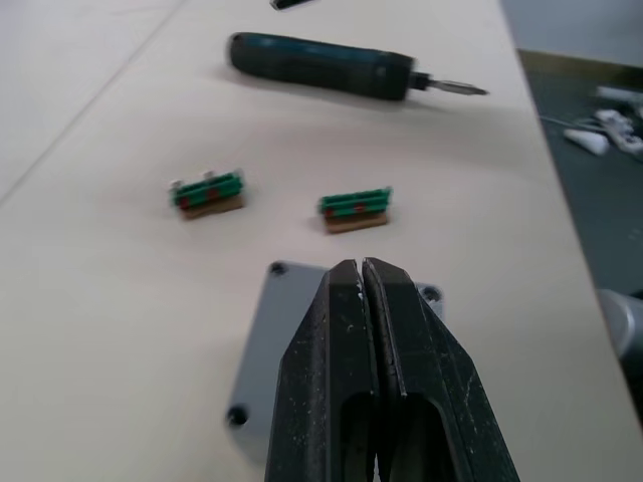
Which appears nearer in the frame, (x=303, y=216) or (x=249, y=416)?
(x=249, y=416)

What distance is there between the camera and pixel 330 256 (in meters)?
0.235

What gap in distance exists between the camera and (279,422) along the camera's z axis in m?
0.057

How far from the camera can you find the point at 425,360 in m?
0.061

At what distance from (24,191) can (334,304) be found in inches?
10.85

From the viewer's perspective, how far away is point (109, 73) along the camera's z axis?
1.175 ft

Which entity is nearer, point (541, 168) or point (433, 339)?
point (433, 339)

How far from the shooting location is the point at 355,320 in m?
0.067

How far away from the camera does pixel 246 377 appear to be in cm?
13.5

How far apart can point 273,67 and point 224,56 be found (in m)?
0.075

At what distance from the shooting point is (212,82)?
0.345 m

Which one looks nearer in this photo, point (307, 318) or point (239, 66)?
point (307, 318)

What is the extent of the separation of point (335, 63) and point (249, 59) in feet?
0.243

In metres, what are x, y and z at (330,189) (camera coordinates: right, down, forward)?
(0.006, -0.034, 0.270)

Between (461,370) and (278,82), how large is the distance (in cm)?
33.2

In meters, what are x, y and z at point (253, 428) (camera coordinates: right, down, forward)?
(-0.022, 0.060, 0.125)

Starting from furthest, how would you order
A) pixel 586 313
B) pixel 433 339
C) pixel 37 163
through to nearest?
pixel 37 163
pixel 586 313
pixel 433 339

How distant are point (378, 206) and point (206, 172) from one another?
0.121 meters

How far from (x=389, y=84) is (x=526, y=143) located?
0.390 feet

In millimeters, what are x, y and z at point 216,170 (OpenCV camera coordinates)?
(-73, -49, 277)

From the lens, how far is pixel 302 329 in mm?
72

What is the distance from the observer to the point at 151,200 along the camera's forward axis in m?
0.258

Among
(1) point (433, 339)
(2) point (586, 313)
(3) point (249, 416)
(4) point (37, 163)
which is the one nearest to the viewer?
(1) point (433, 339)
